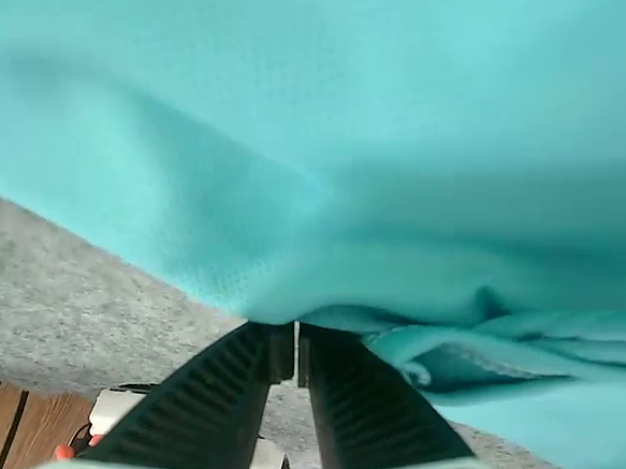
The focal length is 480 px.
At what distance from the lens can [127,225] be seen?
9.7 centimetres

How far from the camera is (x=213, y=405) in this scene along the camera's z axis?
0.09 metres

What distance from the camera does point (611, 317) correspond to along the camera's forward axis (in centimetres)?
11.4

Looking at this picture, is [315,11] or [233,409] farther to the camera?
[233,409]

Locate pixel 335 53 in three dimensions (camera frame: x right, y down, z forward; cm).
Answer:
(0.3, -2.6, 7.0)

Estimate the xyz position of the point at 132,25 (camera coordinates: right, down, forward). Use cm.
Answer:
(-2.5, -2.9, 6.9)

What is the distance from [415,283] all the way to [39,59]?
83 millimetres

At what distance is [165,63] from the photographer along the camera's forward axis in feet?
0.24

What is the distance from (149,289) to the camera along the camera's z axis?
0.485ft

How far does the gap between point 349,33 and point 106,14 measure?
0.109ft

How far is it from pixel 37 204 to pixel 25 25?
0.04 metres

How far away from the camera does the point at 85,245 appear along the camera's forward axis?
13.5 cm

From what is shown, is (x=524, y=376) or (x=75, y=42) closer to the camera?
(x=75, y=42)

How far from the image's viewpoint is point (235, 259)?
0.347 ft

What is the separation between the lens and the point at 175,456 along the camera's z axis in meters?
0.08

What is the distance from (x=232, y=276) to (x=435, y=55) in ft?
0.21

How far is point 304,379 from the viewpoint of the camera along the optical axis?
0.12 metres

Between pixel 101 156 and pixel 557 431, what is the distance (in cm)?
14.3

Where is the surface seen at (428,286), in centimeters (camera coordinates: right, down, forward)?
(2.7, 1.2, 11.0)

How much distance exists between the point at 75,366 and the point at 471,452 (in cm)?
18.5

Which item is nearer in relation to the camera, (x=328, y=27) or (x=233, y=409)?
(x=328, y=27)

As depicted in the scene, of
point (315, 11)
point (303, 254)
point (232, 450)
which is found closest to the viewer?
point (315, 11)

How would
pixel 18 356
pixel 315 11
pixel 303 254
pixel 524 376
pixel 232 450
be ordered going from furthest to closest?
pixel 18 356 > pixel 524 376 > pixel 303 254 > pixel 232 450 > pixel 315 11
